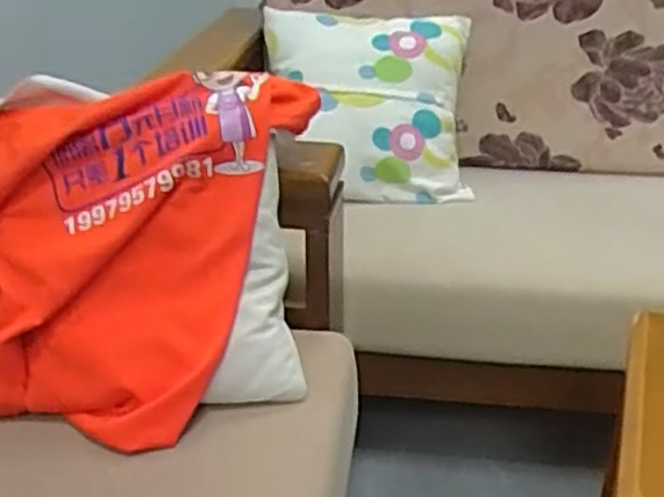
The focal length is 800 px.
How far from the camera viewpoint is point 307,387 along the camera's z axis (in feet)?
2.796

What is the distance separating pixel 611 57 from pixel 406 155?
440 millimetres

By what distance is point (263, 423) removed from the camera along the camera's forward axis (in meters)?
0.832

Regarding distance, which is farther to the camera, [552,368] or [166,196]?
[552,368]

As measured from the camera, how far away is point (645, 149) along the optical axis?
1.474m

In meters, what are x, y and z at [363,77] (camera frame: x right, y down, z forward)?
(0.053, -0.290, 1.344)

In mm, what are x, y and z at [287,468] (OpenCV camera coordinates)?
(-44, 219, 793)

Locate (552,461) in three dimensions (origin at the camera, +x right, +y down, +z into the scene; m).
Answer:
(0.367, 0.355, 1.315)

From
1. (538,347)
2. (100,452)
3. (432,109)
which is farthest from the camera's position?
(432,109)

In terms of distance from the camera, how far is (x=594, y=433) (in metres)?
1.283

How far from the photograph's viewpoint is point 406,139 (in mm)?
1336

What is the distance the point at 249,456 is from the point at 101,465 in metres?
0.154

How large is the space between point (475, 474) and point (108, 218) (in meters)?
0.743

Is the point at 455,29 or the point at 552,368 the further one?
the point at 455,29

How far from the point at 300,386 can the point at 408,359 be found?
340 mm

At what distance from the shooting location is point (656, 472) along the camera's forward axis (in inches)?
22.28

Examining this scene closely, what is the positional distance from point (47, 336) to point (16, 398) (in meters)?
0.082

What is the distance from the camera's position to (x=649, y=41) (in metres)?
1.428

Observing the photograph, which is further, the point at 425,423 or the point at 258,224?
the point at 425,423

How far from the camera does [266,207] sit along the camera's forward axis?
0.852 metres

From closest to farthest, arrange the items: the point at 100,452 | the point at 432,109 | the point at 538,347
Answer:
the point at 100,452, the point at 538,347, the point at 432,109

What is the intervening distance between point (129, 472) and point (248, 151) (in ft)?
1.133

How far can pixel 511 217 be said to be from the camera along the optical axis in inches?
53.92
